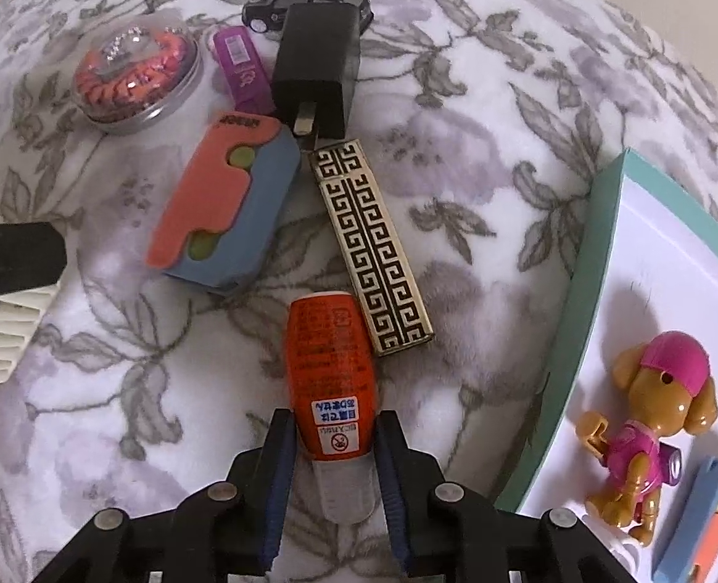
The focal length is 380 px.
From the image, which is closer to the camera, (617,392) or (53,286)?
(53,286)

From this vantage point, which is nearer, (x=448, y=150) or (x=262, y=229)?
(x=262, y=229)

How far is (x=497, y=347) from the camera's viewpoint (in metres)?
0.14

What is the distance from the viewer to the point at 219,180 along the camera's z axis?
12.7 centimetres

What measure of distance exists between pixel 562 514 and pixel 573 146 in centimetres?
16.7

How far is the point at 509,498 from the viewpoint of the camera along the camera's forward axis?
100 mm

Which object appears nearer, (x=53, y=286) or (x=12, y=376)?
(x=53, y=286)

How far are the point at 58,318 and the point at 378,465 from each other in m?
0.15

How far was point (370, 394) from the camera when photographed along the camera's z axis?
0.11 meters

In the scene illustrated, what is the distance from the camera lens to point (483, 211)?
0.15 m

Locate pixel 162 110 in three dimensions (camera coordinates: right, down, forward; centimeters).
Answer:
(-9.4, -9.2, 15.4)

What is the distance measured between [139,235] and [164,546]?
0.13 metres

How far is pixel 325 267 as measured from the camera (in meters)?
0.14

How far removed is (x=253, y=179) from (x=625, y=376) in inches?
6.23

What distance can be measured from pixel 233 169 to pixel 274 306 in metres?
0.05

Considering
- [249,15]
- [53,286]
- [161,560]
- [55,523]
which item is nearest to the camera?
[161,560]

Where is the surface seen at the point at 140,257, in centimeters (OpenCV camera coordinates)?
(-9.0, -1.6, 13.9)

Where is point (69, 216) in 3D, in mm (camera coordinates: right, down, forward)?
(-140, -40, 144)

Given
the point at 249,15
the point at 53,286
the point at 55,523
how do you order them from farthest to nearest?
the point at 249,15 → the point at 55,523 → the point at 53,286

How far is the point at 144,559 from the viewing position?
55 mm

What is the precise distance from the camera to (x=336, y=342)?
111mm

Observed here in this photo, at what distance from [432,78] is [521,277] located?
106 mm

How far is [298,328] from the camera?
0.11 meters
